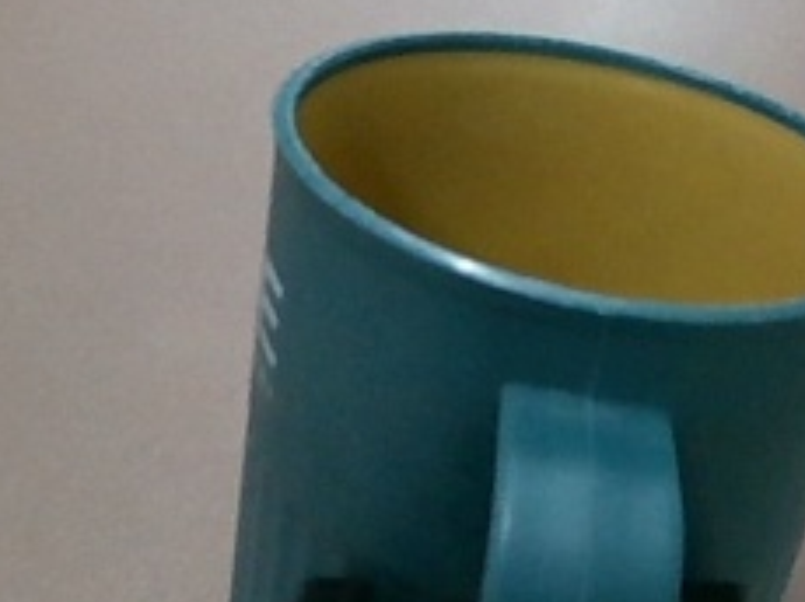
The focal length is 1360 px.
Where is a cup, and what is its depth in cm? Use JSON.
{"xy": [502, 229], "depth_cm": 20.3}
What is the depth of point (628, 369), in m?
0.127
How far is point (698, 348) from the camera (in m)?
0.128
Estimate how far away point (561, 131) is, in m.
0.201
